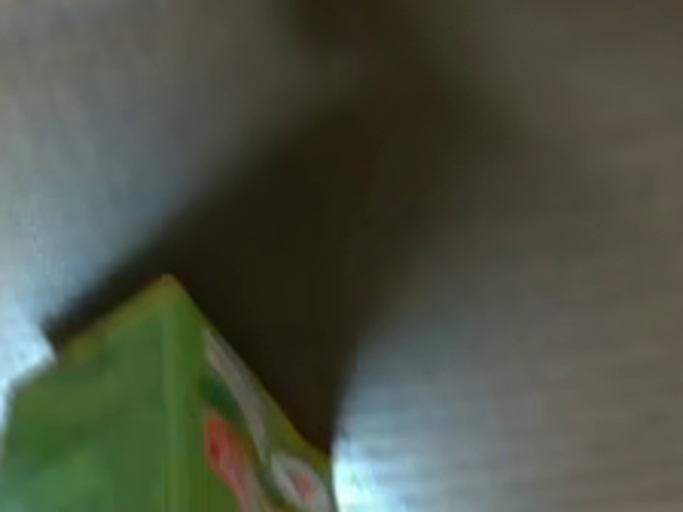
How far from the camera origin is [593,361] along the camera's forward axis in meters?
0.19

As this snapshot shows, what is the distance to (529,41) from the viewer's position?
176 mm

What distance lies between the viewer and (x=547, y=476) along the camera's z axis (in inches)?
7.77

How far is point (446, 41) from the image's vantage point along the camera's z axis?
17.5 centimetres

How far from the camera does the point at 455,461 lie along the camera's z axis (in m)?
0.20

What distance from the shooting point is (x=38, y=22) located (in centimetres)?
17.0

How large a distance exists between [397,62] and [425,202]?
0.081 feet

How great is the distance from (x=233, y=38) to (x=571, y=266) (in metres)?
0.07

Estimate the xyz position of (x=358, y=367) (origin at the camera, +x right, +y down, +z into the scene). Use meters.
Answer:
(0.003, 0.021, 0.190)

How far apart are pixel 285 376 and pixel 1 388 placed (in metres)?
0.06

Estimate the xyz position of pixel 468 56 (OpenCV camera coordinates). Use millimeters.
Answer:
(20, -33, 176)

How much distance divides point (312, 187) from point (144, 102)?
0.110ft

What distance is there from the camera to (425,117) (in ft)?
0.58

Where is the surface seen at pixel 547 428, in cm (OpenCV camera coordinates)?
(3.8, 3.3, 19.5)

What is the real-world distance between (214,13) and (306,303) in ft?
0.18

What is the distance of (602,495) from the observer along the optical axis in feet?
0.65

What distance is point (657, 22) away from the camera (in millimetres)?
176

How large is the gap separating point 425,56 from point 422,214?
27 millimetres
